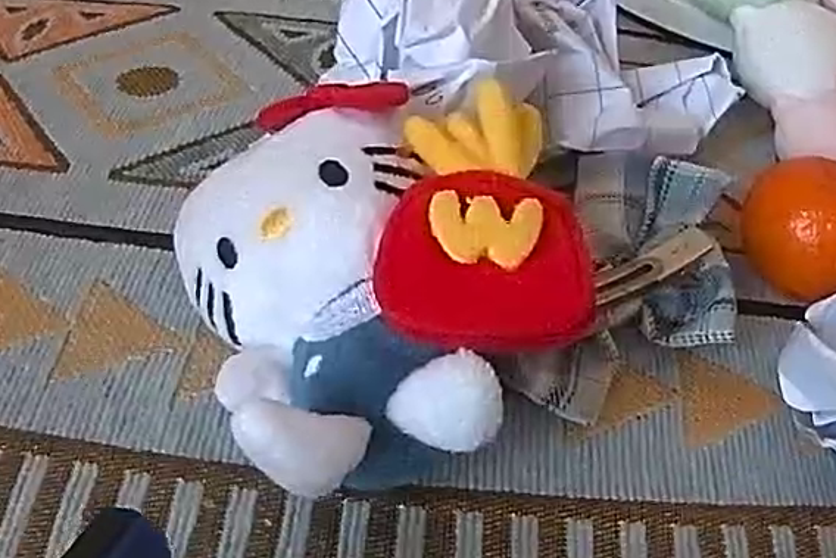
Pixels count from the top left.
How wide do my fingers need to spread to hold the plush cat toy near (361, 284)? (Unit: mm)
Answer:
~70 mm
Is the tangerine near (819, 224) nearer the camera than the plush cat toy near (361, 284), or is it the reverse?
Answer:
the plush cat toy
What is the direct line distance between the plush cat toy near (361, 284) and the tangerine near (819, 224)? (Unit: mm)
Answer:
~112 mm
